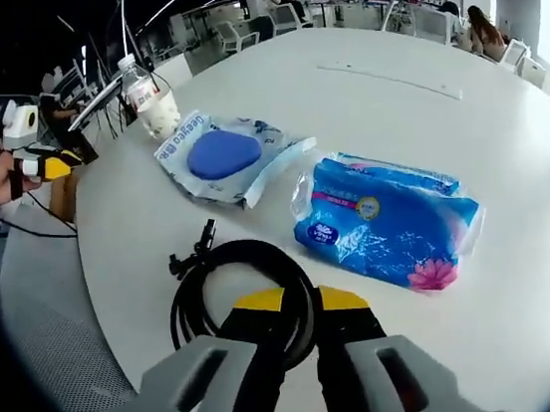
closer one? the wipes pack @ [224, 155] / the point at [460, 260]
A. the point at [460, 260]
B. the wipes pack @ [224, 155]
A.
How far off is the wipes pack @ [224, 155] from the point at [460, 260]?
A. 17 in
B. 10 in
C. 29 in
B.
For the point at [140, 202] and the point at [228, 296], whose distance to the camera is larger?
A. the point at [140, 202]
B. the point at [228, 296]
A.
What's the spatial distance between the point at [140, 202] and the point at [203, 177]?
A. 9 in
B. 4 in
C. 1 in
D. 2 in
B.
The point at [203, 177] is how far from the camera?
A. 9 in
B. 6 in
A.
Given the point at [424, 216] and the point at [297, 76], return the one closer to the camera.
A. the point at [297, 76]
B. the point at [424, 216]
B.
